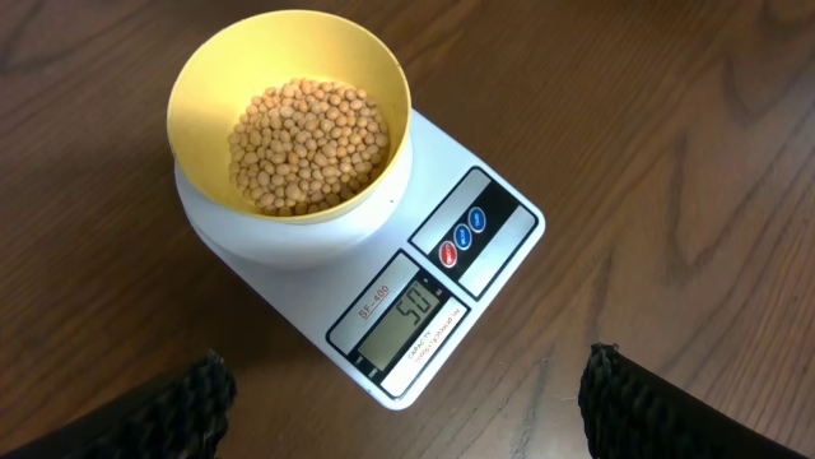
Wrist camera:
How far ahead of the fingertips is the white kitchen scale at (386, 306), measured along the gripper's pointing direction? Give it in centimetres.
12.5 cm in the pointing direction.

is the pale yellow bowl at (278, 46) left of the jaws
yep

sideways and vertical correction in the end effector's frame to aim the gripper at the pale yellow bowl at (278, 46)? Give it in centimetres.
The alignment correction needed for the pale yellow bowl at (278, 46) in gripper coordinates is 7.5 cm to the left and 6.3 cm up.

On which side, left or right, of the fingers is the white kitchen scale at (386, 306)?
Left.

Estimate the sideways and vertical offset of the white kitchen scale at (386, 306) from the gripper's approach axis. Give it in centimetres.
Shift 1.4 cm to the left and 7.3 cm down.

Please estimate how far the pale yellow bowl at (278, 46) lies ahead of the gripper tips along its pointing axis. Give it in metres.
0.185 m.

